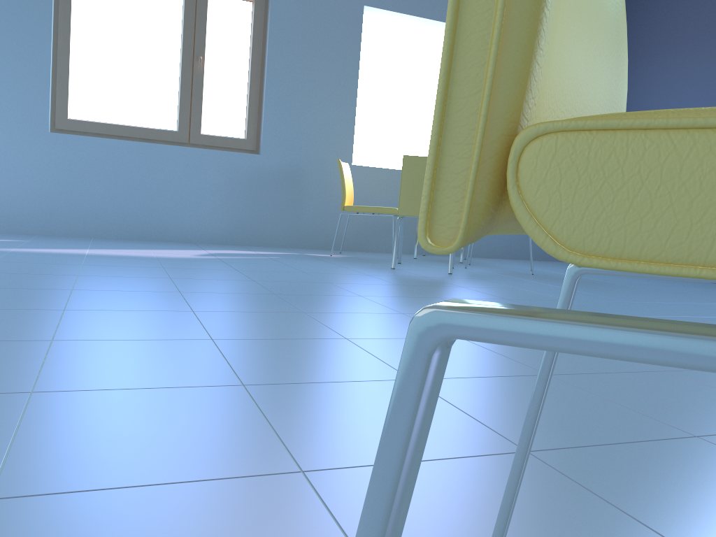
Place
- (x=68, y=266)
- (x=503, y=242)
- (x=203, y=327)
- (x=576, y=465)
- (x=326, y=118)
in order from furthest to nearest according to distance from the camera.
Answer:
(x=503, y=242)
(x=326, y=118)
(x=68, y=266)
(x=203, y=327)
(x=576, y=465)

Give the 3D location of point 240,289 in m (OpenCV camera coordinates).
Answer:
(-0.46, 0.08, 2.41)

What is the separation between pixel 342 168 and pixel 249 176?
0.80 m

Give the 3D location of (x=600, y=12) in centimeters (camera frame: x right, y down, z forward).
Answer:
(15, -16, 39)

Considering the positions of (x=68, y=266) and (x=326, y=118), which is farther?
(x=326, y=118)

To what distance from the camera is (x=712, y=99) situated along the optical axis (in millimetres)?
4784

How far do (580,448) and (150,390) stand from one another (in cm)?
72

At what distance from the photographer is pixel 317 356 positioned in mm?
1424

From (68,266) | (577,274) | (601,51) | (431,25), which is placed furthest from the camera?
(431,25)

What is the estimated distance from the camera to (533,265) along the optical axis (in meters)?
5.19

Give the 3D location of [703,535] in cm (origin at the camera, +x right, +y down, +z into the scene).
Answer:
(40, 31, 71)

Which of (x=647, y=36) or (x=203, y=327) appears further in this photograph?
(x=647, y=36)

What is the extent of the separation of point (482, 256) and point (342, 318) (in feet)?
12.8

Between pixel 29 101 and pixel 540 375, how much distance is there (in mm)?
4542

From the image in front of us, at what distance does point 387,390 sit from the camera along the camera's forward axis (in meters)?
1.20

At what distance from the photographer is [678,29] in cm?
510

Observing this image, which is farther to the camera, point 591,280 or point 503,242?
point 503,242

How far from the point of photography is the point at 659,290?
377cm

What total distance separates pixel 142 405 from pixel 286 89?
4140 mm

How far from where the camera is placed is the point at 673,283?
4.40 metres

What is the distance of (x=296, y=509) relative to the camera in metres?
0.70

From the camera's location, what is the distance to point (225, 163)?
185 inches

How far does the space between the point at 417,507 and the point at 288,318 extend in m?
1.19
